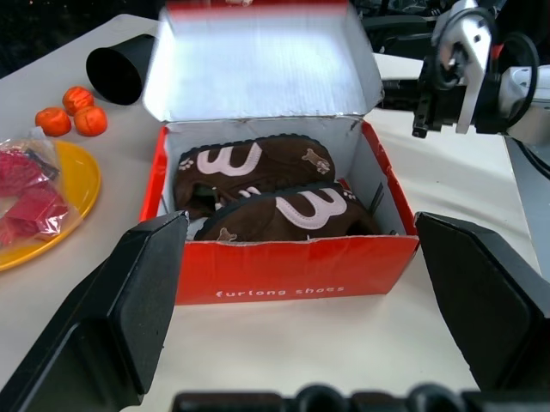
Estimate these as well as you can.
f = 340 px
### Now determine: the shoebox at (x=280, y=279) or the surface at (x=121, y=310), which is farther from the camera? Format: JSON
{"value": "shoebox at (x=280, y=279)"}

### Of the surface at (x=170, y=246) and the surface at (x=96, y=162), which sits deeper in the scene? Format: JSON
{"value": "surface at (x=96, y=162)"}

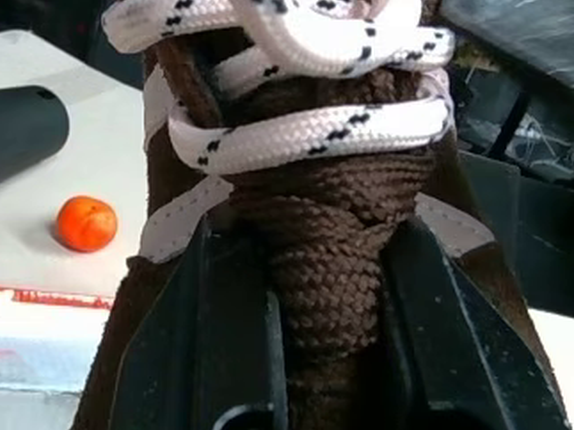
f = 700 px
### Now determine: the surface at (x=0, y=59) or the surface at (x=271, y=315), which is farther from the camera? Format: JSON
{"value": "surface at (x=0, y=59)"}

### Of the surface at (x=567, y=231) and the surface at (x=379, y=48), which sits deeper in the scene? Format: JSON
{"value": "surface at (x=567, y=231)"}

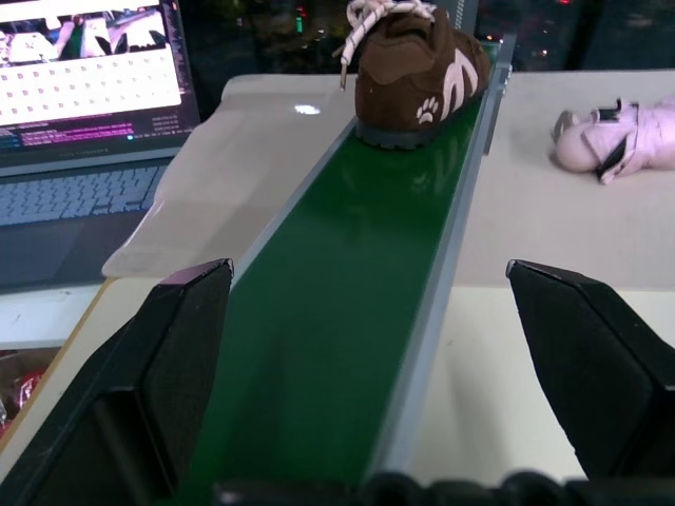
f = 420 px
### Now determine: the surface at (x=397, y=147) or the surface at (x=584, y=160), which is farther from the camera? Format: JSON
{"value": "surface at (x=584, y=160)"}

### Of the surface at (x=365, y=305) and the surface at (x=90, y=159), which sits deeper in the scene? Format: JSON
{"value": "surface at (x=90, y=159)"}

